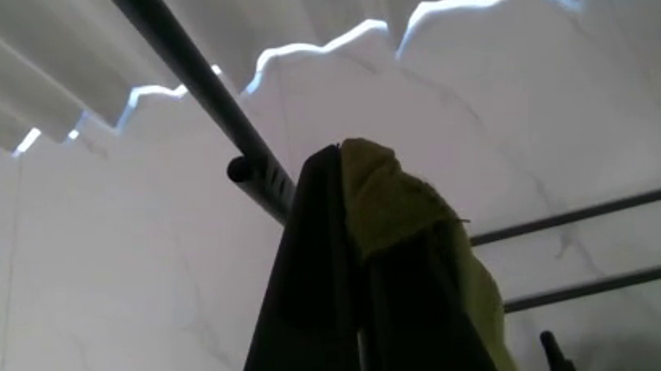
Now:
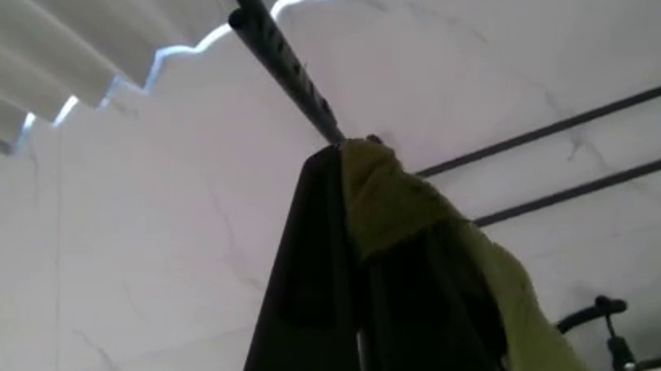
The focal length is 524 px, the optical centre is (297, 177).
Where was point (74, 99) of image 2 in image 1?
[38, 131]
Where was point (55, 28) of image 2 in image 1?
[23, 62]
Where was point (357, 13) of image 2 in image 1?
[347, 73]
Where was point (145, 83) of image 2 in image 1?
[118, 122]
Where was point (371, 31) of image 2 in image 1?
[361, 94]
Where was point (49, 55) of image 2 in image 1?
[13, 88]
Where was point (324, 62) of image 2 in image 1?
[310, 121]
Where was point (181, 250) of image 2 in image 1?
[143, 312]
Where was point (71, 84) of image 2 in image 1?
[36, 118]
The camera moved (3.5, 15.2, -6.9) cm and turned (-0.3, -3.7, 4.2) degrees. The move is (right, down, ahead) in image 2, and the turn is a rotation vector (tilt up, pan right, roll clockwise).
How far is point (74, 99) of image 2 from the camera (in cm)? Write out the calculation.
Match in image 1: (38, 131)
Lens distortion: small
Corrected for the turn = (38, 131) rotated by (0.3, 3.7, -4.2) degrees = (76, 147)
Parallax in y = 147 - 99 = 48 px
Pixels from centre = 147 - 177 = -30 px
Depth = (focal length * move down - pixels from centre * move ahead) / parallax = (524 * 15.2 - (-30) * (-6.9)) / 48 = (7964.8 - 207) / 48 = 7757.8 / 48 = 161.6 cm
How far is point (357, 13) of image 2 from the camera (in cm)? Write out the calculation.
Match in image 1: (347, 73)
Lens distortion: small
Corrected for the turn = (347, 73) rotated by (0.3, 3.7, -4.2) degrees = (373, 65)
Parallax in y = 65 - 13 = 52 px
Pixels from centre = 65 - 177 = -112 px
Depth = (focal length * move down - pixels from centre * move ahead) / parallax = (524 * 15.2 - (-112) * (-6.9)) / 52 = (7964.8 - 772.8) / 52 = 7192 / 52 = 138.3 cm
